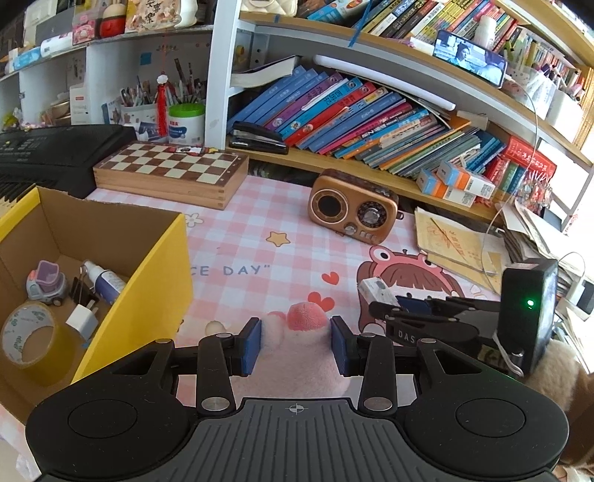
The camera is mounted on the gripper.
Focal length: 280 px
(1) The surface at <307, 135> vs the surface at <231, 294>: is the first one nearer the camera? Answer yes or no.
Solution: no
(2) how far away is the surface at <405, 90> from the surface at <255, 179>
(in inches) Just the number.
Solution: 14.4
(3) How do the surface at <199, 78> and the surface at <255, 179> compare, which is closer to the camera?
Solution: surface at <255, 179>
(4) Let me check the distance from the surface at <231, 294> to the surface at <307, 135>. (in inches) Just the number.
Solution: 16.2
